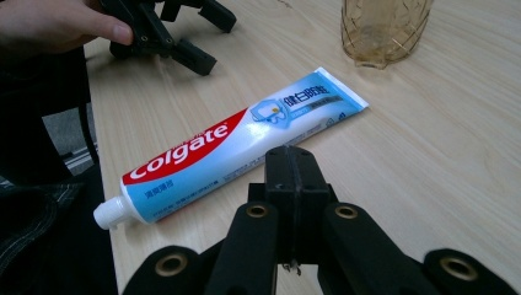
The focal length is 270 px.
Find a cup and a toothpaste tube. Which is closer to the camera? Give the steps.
Cup: pixel (385, 31), depth ~ 21.4 cm
Toothpaste tube: pixel (246, 148), depth ~ 18.7 cm
Compare the depths: 18.7 < 21.4
Closer: toothpaste tube
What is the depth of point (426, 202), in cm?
16.6
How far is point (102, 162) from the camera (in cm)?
23.5
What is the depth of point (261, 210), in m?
0.071
